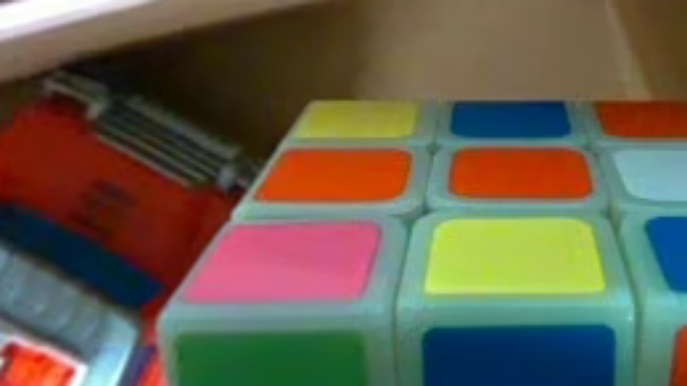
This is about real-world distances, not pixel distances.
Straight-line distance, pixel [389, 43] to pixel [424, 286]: 14 centimetres.
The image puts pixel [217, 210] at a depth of 17 centimetres.
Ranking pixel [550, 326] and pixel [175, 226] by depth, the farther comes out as pixel [175, 226].
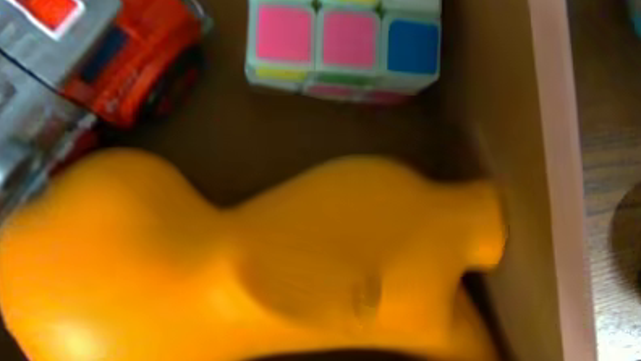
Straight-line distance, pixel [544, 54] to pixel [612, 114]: 13 centimetres.
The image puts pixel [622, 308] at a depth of 22 centimetres.
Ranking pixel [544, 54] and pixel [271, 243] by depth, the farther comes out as pixel [271, 243].
